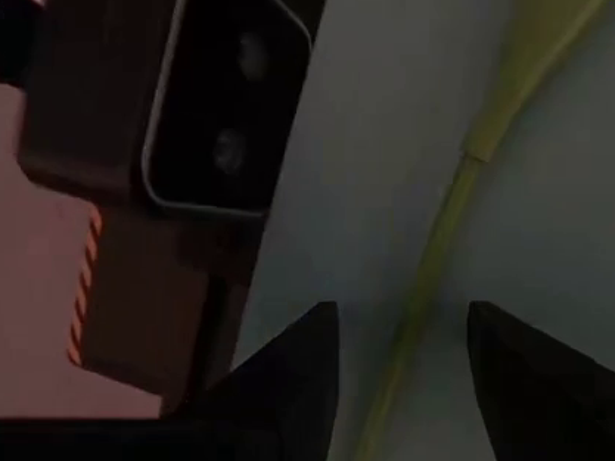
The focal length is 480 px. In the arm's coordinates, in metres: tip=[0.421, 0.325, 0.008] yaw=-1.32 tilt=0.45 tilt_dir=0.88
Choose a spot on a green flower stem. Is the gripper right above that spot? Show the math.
Green flower stem: at (435, 252)
Where the gripper would land: (409, 319)
Error right in the image ~ 0.006 m
Error up in the image ~ 0.016 m
Image right, in the arm's axes = (cos(yaw), sin(yaw)) = (cos(-1.32), sin(-1.32)) = (0.248, -0.969)
Image up, in the arm's axes = (-sin(yaw), cos(yaw)) = (0.969, 0.248)
Move = error right * image right + error up * image up = 0.006 * (0.248, -0.969) + 0.016 * (0.969, 0.248) = (0.017, -0.002) m
Target = tip + move = (0.421, 0.325) + (0.017, -0.002) = (0.438, 0.323) m
Distance to move = sqrt(0.017**2 + (-0.002)**2) = 0.017 m
Lined up (within 0.02 m)? 0.017 < 0.02, so yes
